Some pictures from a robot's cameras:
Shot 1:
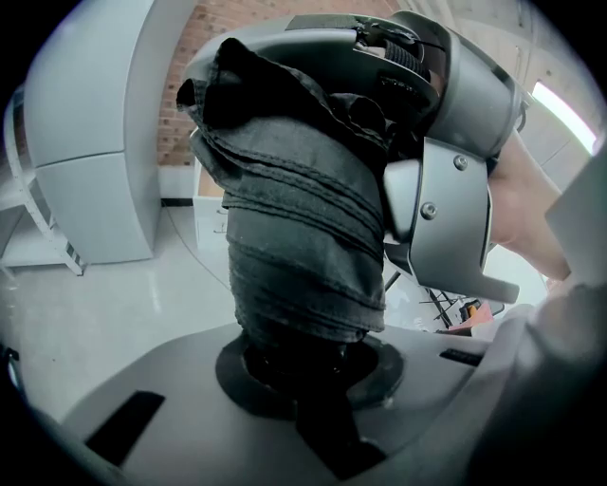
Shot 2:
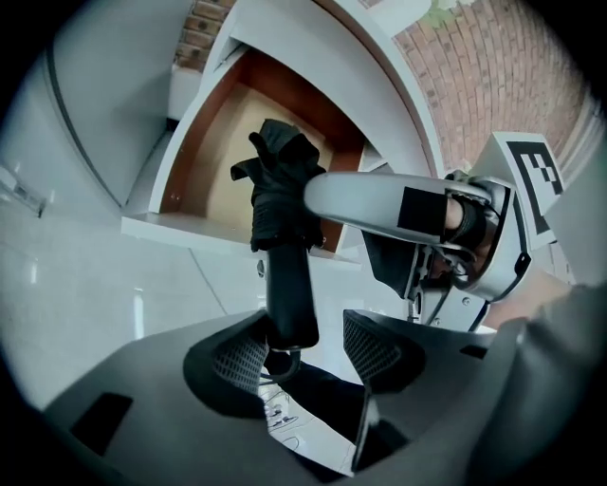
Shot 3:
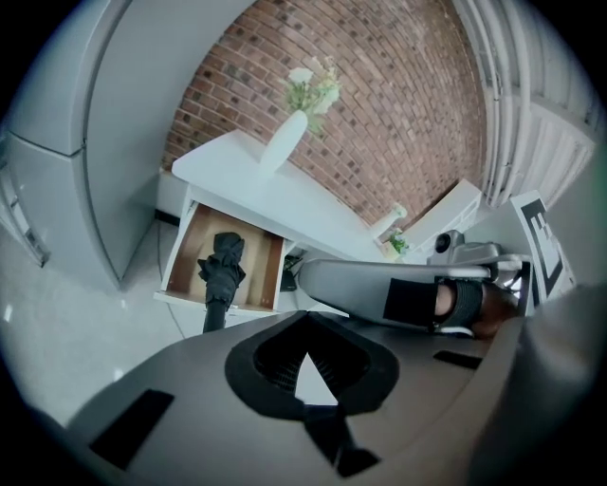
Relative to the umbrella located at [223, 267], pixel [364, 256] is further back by 26.4cm.
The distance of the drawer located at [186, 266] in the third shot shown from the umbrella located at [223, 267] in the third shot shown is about 18.4cm.
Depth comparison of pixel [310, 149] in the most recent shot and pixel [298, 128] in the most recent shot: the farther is pixel [310, 149] in the most recent shot.
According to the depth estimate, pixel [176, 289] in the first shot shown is 64.9cm from the camera.
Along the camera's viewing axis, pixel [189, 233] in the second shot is 9.1cm out.
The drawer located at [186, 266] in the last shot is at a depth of 33.4cm.
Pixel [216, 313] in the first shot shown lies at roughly 69.0cm from the camera.
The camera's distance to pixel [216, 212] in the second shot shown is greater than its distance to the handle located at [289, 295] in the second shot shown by 14.1cm.
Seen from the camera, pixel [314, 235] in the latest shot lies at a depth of 35.9cm.
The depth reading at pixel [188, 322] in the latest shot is 54.4cm.
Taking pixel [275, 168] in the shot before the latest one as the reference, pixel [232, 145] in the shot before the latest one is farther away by 9.5cm.
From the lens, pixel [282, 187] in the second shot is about 10.0cm away.
